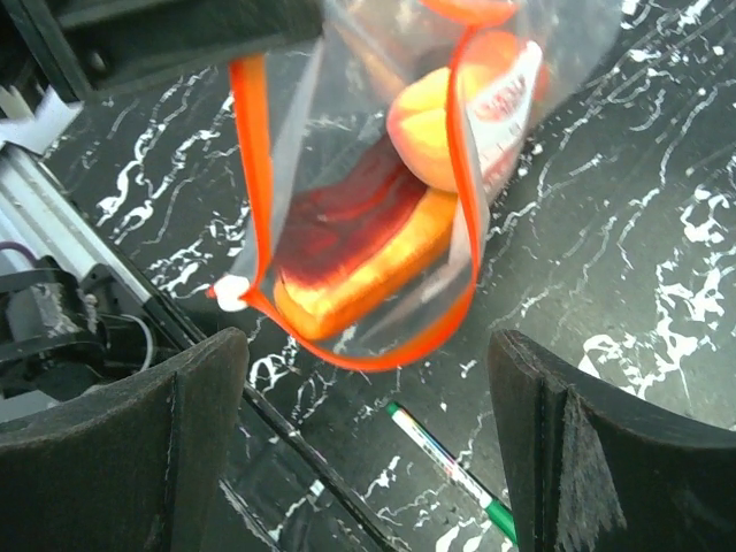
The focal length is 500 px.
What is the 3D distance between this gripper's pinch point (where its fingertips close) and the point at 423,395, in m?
0.252

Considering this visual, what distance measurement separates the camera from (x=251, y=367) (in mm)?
437

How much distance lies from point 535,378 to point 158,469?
0.242 ft

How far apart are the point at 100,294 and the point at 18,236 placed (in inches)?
5.61

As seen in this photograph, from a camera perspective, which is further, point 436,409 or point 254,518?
point 254,518

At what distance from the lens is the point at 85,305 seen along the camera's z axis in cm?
38.3

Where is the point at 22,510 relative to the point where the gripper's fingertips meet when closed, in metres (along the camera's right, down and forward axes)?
(-0.039, 0.008, -0.091)

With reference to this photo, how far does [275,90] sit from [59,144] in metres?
0.490

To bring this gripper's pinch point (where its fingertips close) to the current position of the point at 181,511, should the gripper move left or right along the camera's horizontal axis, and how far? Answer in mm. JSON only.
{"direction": "left", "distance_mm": 37}

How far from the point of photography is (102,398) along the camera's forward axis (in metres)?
0.092

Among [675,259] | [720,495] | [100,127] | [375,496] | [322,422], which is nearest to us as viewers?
[720,495]

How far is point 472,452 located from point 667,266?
198 mm

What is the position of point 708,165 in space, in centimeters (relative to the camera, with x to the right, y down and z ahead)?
(25.2, -8.2, 35.4)

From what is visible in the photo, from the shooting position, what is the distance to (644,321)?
1.138ft

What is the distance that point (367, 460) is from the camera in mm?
389

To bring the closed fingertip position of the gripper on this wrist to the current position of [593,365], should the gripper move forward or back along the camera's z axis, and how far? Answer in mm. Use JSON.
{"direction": "forward", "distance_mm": 202}

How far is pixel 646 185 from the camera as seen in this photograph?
1.197ft

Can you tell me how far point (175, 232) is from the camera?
0.492 metres

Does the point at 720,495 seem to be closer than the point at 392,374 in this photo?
Yes

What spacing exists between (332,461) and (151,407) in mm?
332

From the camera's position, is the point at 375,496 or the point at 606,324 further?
the point at 375,496

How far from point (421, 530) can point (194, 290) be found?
0.287m

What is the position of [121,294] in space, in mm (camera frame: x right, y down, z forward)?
(-239, 19, 495)

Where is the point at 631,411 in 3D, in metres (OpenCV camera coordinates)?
(0.044, 0.022, 0.080)

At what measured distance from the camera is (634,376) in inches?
13.46

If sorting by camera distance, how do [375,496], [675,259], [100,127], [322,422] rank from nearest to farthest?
1. [675,259]
2. [375,496]
3. [322,422]
4. [100,127]

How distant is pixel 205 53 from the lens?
0.552 feet
